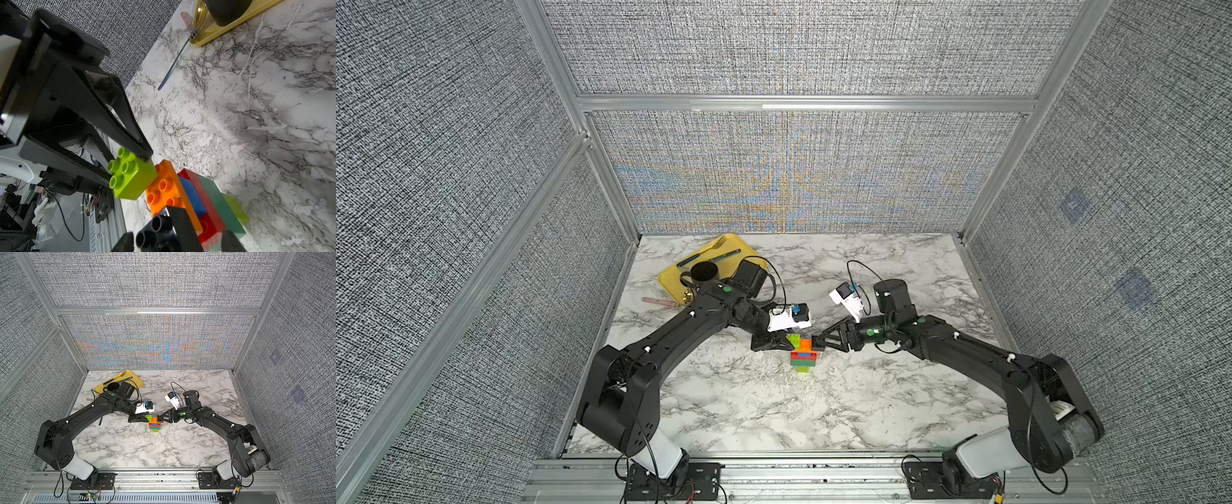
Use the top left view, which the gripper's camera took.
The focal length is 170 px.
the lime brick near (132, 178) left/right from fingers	3.3 cm to the left
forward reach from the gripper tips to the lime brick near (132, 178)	4.0 cm
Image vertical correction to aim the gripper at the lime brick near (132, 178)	Up
